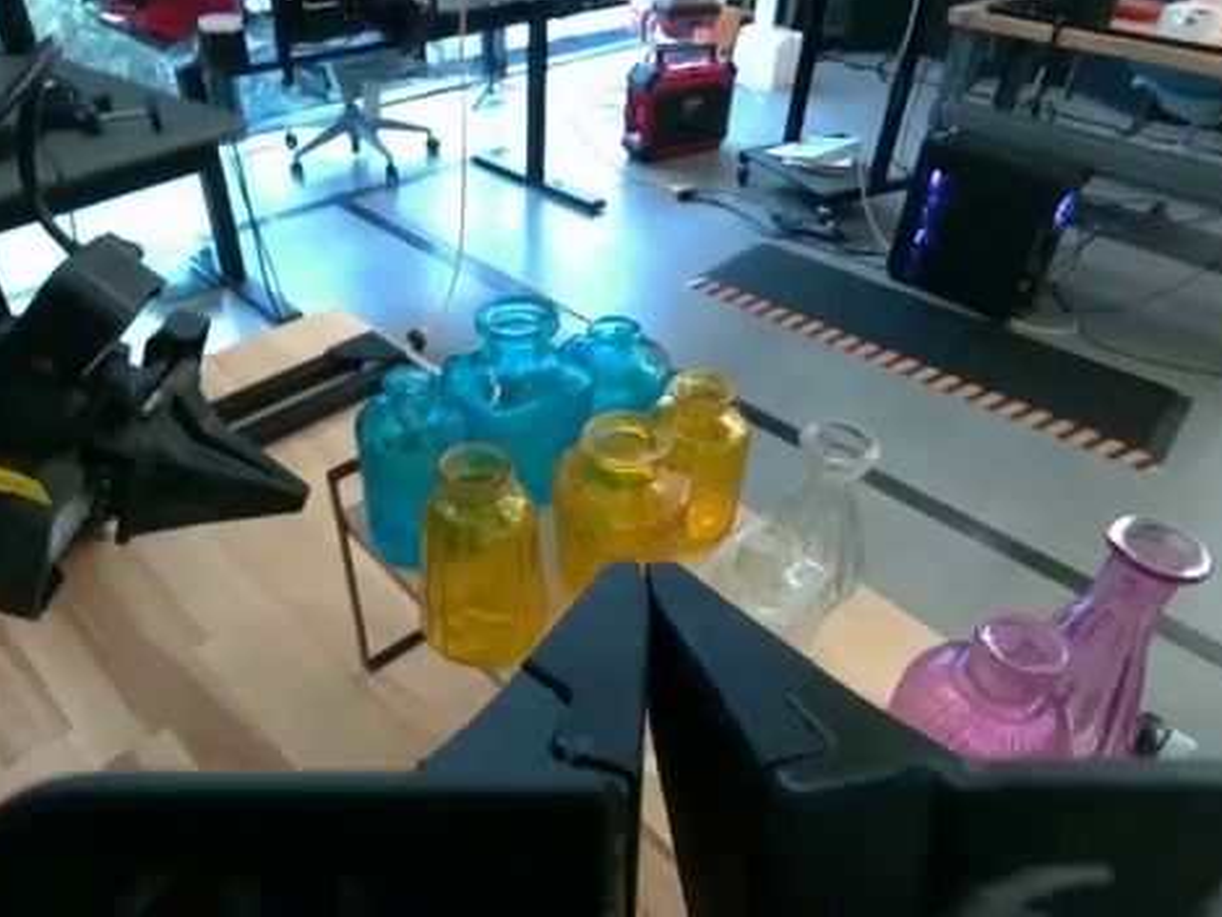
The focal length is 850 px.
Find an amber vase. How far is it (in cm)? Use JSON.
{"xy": [704, 423], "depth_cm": 45.6}
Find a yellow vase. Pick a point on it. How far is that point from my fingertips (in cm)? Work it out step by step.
Where the fingertips would meet: at (649, 592), depth: about 10.9 cm
Yellow vase: at (485, 579), depth: about 39.9 cm
Ahead = object depth - fingertip depth = 39.9 - 10.9 = 29.0 cm
Right of the fingertips: about -4.9 cm
Down from the fingertips: about 4.3 cm
Straight-line distance = sqrt(ahead^2 + right^2 + down^2) = sqrt(29.0^2 + (-4.9)^2 + 4.3^2) = 29.7 cm
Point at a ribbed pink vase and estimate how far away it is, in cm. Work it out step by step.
Position in the image: (978, 686)
Opposite edges: (897, 687), (1053, 687)
Size in the image = 1053 - 897 = 156 px
True size: about 5.5 cm
Depth = focal length * true size / size in the image = 850 * 5.5 / 156 = 30.0 cm
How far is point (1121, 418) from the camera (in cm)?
237.1
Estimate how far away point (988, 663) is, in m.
0.29
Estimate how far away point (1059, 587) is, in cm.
184.7
